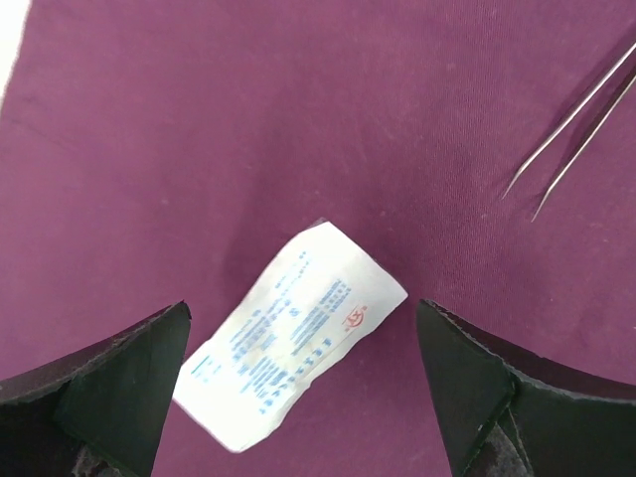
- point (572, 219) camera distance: 14.5 cm
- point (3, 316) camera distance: 19.8 cm
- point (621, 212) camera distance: 14.2 cm
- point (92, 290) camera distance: 18.6 cm
